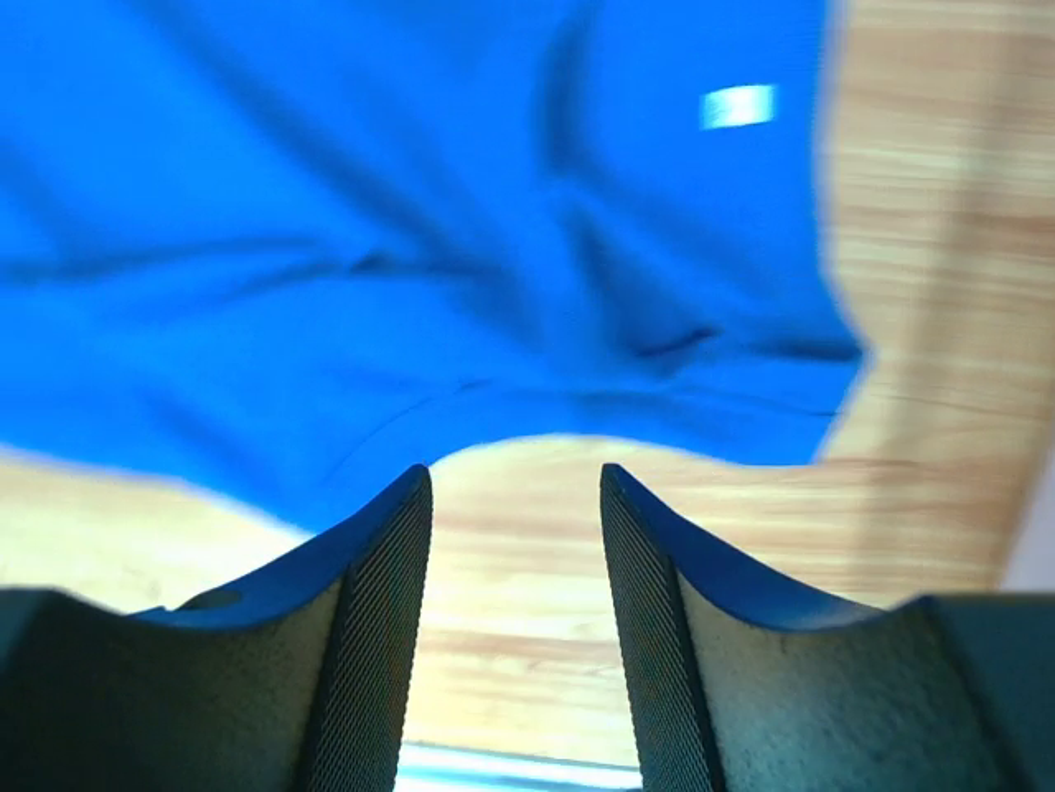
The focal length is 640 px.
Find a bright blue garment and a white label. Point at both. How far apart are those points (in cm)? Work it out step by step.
Bright blue garment: pixel (327, 243), depth ≈ 22.7 cm
White label: pixel (742, 106), depth ≈ 20.8 cm
Difference in the image plane ≈ 14.7 cm
Depth difference = 22.7 − 20.8 = 1.9 cm
Straight-line distance = √(difference in the image plane² + depth difference²) = √(14.7² + 1.9²) = 14.8 cm
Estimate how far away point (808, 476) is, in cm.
24.9
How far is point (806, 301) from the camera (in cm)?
22.5
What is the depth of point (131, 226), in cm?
23.1
